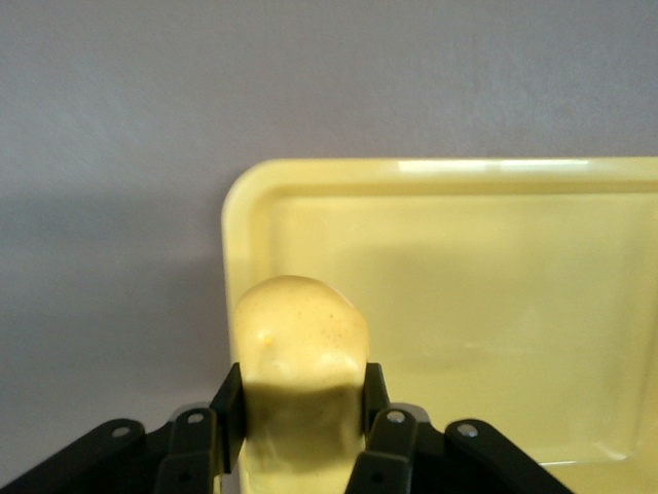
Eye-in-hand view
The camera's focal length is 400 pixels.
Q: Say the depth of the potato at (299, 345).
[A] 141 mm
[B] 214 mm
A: A
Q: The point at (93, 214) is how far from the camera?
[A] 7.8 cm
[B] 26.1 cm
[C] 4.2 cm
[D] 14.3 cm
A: B
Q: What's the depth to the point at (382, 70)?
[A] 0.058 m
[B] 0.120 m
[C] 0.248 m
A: C
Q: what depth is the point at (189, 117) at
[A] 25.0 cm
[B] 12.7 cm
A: A
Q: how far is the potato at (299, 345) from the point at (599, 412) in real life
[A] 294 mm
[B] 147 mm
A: A
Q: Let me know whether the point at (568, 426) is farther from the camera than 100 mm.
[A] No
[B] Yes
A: B
